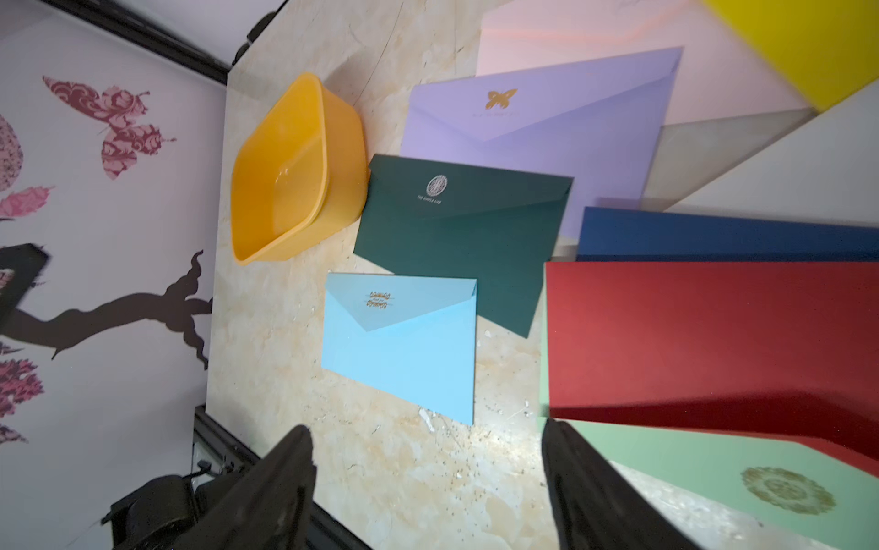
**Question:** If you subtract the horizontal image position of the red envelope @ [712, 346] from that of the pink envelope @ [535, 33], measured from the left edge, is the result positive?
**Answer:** No

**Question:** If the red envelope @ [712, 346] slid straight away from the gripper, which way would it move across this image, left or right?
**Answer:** Right

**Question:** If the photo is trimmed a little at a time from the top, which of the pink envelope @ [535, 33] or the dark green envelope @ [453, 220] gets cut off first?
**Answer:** The pink envelope

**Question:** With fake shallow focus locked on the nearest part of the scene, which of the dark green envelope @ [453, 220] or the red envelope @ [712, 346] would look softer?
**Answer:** The dark green envelope

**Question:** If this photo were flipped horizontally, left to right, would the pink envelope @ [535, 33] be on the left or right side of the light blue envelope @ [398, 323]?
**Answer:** Left

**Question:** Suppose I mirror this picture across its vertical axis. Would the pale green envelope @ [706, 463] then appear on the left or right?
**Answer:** Left

